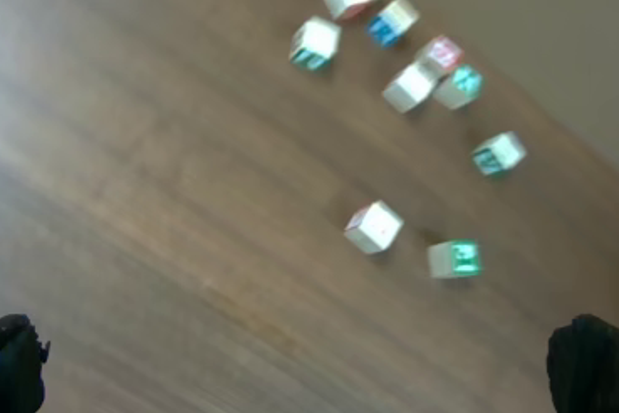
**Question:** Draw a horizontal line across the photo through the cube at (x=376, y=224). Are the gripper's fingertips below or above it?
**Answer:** Below.

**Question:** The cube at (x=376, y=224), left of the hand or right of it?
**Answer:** Right.

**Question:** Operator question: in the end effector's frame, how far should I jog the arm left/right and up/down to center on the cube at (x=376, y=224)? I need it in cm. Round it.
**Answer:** 6 cm to the right, 18 cm down.

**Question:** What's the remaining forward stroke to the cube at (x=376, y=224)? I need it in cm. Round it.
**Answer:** Approx. 32 cm.

